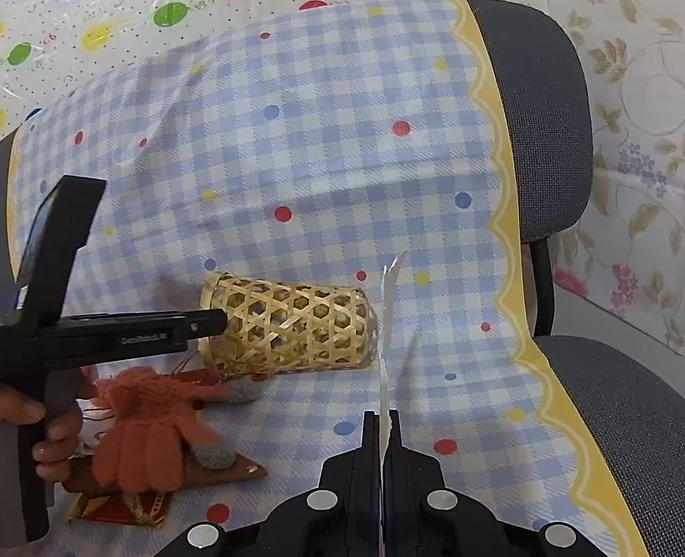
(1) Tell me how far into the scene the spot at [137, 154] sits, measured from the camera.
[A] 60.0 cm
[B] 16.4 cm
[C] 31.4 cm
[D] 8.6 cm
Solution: C
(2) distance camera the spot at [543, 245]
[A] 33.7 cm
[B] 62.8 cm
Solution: A
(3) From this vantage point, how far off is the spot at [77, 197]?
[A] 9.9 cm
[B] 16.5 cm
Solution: B
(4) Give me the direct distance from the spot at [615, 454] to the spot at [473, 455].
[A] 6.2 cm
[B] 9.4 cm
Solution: B
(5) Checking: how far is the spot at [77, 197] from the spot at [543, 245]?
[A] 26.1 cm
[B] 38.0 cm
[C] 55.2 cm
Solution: B
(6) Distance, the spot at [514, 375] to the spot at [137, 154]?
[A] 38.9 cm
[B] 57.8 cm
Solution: A
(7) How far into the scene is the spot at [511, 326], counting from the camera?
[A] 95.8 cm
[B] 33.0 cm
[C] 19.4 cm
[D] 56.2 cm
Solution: B
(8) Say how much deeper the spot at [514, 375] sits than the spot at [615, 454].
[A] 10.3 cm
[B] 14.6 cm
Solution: A
